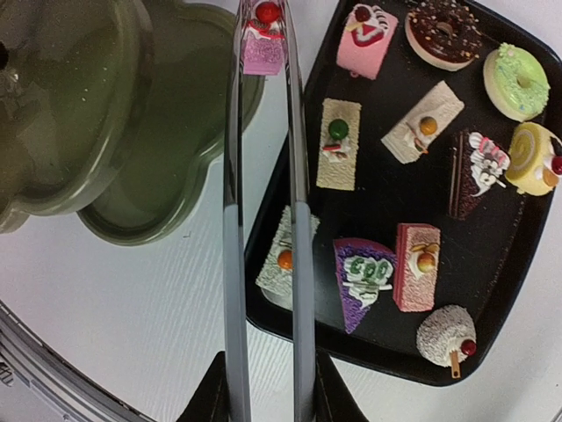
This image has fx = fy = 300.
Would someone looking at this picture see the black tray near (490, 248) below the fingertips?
no
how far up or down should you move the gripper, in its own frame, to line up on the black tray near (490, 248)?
down: 4.1 cm
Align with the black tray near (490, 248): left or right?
right
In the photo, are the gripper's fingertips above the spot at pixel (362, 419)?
yes
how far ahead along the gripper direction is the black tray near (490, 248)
approx. 12.3 cm
